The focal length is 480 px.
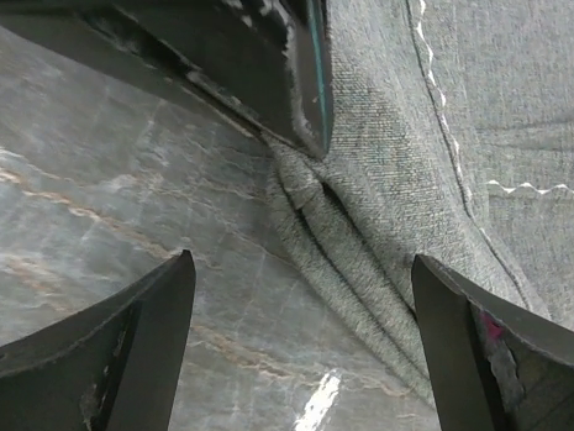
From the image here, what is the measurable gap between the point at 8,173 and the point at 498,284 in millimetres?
195

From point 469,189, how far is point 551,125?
81 mm

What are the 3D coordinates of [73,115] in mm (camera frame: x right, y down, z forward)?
(-74, -35, 168)

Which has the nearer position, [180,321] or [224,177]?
[180,321]

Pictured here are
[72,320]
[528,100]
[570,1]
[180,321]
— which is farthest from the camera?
[570,1]

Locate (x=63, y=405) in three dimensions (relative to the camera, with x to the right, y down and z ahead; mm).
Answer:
(-33, 28, 73)

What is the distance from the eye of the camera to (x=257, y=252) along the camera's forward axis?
193mm

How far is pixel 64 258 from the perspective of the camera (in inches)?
6.51

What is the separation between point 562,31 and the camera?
0.28 meters

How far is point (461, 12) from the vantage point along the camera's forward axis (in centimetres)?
24.4

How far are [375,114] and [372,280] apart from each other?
61 millimetres

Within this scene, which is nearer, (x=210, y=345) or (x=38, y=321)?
(x=38, y=321)

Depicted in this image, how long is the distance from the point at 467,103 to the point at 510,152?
3.5cm

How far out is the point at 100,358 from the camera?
0.09 meters

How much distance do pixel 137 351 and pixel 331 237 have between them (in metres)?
0.09

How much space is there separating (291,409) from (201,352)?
0.05 metres

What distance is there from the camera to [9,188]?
0.523 ft

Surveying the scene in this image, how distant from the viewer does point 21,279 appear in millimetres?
160

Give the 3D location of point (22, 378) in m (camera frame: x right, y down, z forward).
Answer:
(-0.034, 0.021, 0.064)

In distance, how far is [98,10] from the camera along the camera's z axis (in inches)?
2.66

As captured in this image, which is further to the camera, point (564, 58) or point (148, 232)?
point (564, 58)

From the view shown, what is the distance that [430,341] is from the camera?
5.11 inches

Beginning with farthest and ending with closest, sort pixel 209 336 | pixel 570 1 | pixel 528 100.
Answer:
pixel 570 1 → pixel 528 100 → pixel 209 336
